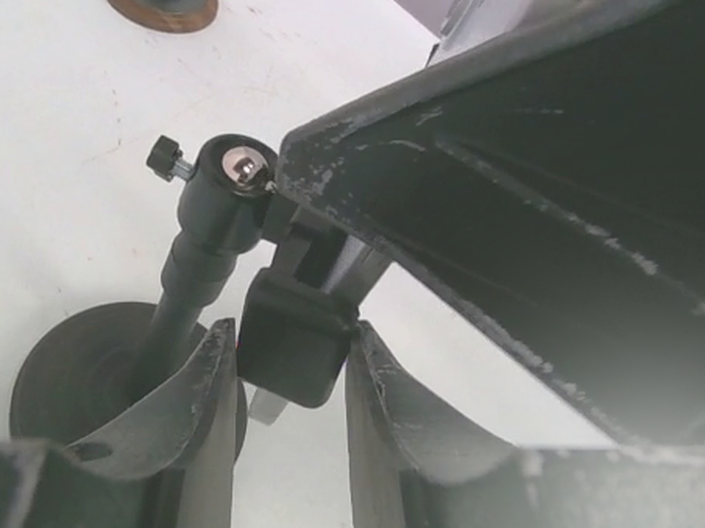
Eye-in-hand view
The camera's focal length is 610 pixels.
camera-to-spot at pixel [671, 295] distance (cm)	8
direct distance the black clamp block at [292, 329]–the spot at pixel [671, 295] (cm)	7
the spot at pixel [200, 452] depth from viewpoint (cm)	7
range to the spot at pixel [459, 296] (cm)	10
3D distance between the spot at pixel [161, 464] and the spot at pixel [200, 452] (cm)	1
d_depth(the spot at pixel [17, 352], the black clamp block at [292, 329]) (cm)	16
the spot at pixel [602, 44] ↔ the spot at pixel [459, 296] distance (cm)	4
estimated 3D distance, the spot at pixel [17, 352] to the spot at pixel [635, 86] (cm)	30
